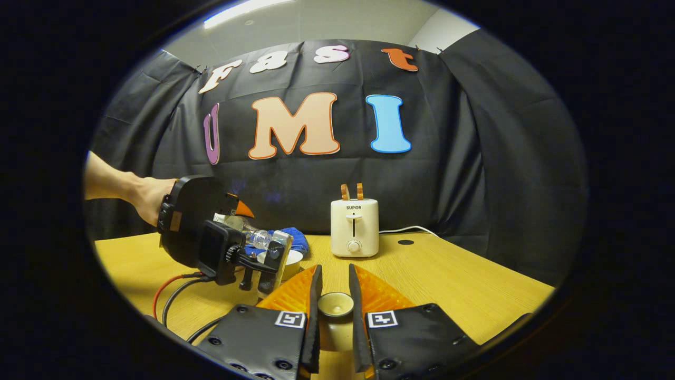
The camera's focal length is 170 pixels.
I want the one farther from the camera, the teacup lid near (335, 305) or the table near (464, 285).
the table
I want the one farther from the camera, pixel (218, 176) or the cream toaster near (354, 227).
pixel (218, 176)
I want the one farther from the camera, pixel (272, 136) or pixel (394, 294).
pixel (272, 136)
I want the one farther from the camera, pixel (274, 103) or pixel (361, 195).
pixel (274, 103)
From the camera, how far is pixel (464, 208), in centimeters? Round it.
approx. 56 cm
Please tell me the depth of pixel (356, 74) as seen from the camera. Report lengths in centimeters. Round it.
approx. 60 cm
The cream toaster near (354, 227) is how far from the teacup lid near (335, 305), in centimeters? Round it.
approx. 31 cm
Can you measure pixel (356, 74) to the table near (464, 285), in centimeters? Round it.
approx. 94 cm
